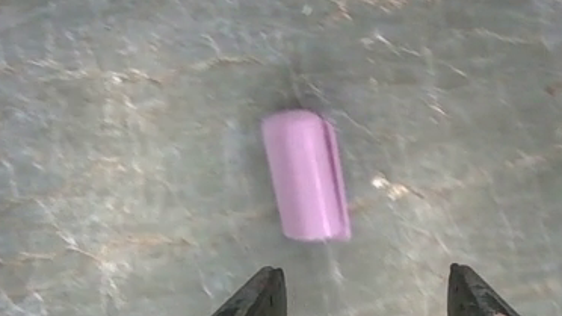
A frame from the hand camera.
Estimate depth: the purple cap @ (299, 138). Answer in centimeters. Looks like 19.9 centimeters.
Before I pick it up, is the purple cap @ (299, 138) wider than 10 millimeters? Yes
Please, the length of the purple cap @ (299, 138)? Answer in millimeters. close to 41 millimeters
